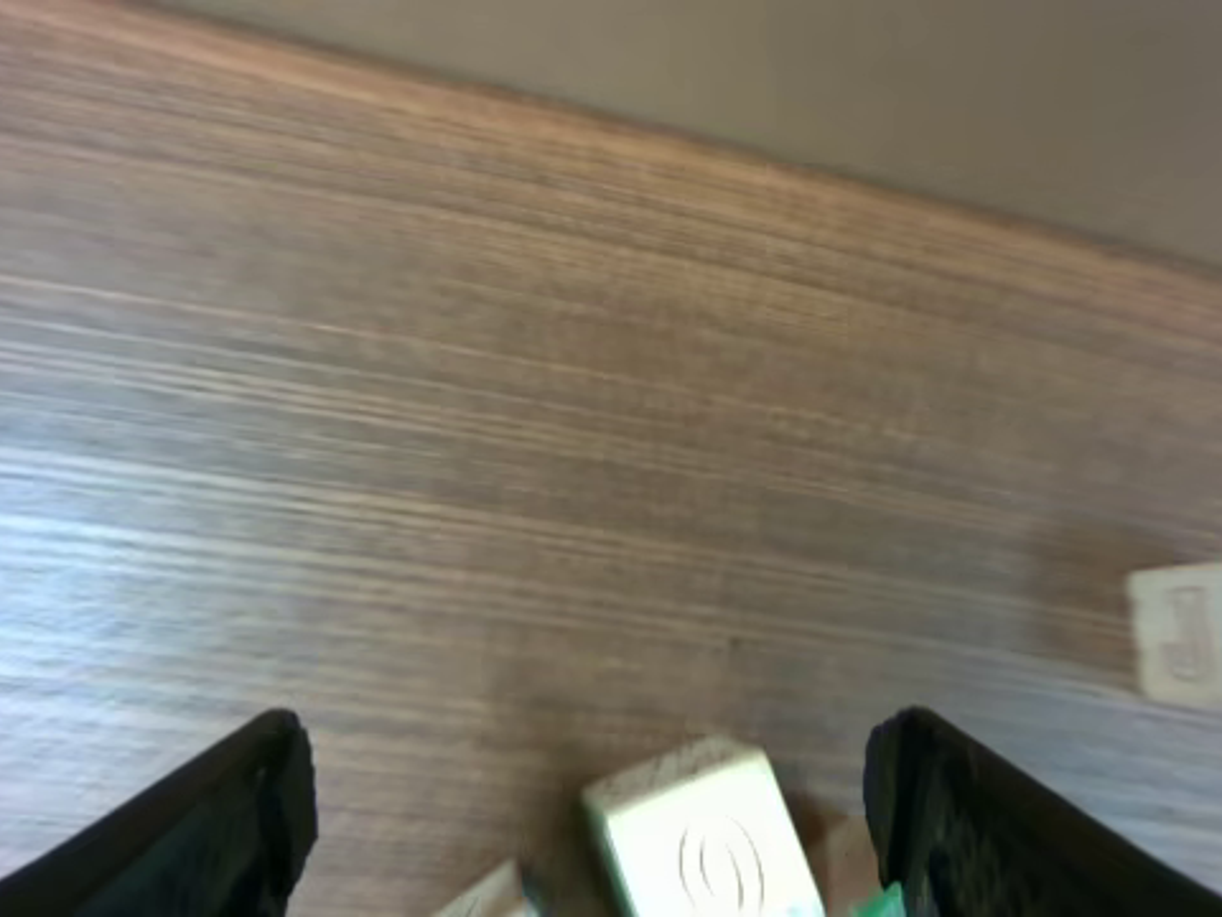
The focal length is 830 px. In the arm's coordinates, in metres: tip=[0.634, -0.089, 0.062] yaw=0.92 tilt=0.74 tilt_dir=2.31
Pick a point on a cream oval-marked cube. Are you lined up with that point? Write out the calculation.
Cream oval-marked cube: at (698, 836)
Going straight down, the gripper lands at: (542, 727)
Gap right in the picture ≈ 0.022 m
Gap up in the picture ≈ -0.015 m
Picture right, in the arm's axes = (cos(yaw), sin(yaw)) = (cos(0.92), sin(0.92)) = (0.606, 0.796)
Picture up, in the arm's axes = (-sin(yaw), cos(yaw)) = (-0.796, 0.606)
Move = gap right · picture right + gap up · picture up = 0.022 · (0.606, 0.796) + (-0.015) · (-0.796, 0.606) = (0.025, 0.008) m
New position = tip + move = (0.634, -0.089) + (0.025, 0.008) = (0.659, -0.081) m
Distance to move = √(0.025² + 0.008²) = 0.026 m
Lined up (within 0.02 m)? 0.026 ≥ 0.02, so no
